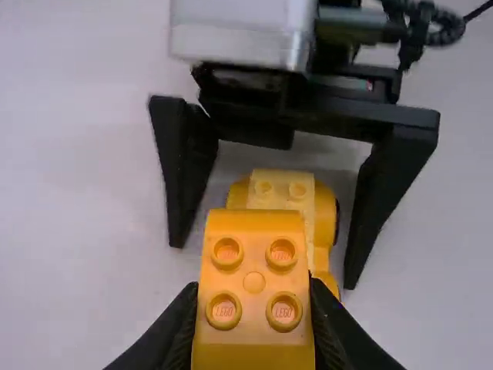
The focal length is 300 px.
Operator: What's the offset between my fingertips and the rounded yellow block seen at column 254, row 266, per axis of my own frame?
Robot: It's 0 millimetres left, 14 millimetres up and 1 millimetre back.
